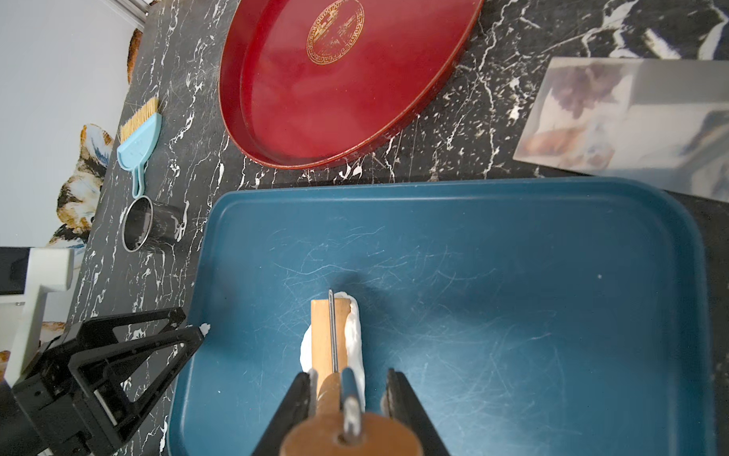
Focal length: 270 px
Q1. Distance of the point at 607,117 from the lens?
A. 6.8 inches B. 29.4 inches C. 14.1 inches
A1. A

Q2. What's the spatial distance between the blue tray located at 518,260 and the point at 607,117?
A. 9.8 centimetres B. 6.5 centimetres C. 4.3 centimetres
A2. A

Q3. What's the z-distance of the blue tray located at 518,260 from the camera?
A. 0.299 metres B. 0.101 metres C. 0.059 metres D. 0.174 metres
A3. D

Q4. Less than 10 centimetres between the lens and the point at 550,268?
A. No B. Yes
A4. A

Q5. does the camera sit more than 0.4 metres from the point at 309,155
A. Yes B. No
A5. B

